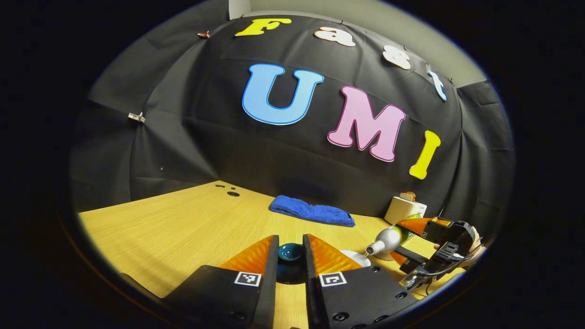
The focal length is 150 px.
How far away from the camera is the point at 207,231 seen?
25.8 cm

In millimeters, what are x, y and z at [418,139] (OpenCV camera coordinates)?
(713, -168, 619)

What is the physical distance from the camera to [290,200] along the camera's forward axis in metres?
0.686

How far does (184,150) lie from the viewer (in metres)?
0.600

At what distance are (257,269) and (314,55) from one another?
89.2cm

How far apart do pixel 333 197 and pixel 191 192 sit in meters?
0.636

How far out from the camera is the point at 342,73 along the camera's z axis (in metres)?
0.597

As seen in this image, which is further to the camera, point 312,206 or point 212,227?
point 312,206

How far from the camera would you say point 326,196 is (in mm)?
720

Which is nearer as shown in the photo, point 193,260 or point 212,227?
point 193,260

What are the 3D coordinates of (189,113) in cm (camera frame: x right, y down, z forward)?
(-50.8, -29.2, 57.4)

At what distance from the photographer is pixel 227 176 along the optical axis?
73.0 centimetres

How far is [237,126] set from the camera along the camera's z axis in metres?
0.634

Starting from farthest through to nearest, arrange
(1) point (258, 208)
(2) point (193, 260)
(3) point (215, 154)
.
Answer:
(3) point (215, 154), (1) point (258, 208), (2) point (193, 260)

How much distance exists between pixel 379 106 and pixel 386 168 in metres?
0.369

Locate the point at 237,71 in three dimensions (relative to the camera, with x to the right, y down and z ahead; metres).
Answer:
(-0.271, -0.517, 0.561)

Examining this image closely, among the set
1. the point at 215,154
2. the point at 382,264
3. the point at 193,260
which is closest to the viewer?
the point at 193,260

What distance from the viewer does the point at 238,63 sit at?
0.553m

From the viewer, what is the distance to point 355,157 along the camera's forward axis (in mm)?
672

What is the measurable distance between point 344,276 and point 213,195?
558 millimetres

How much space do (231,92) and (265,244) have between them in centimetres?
70.8

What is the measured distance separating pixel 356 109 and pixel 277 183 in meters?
0.557

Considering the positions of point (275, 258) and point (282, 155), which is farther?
point (282, 155)
